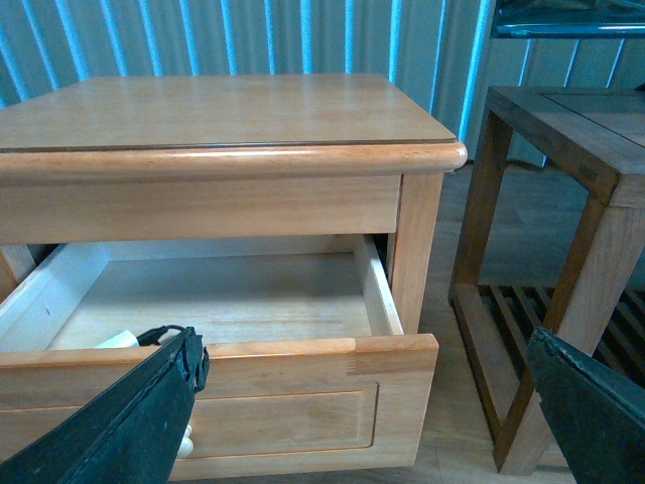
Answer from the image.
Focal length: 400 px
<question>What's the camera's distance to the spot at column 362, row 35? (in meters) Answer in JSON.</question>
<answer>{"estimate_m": 1.458}</answer>
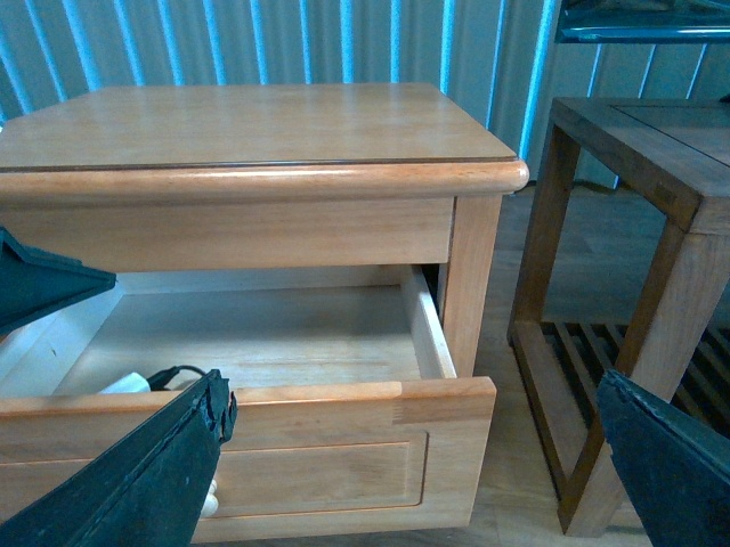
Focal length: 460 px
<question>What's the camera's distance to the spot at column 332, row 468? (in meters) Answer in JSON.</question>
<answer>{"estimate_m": 0.299}</answer>
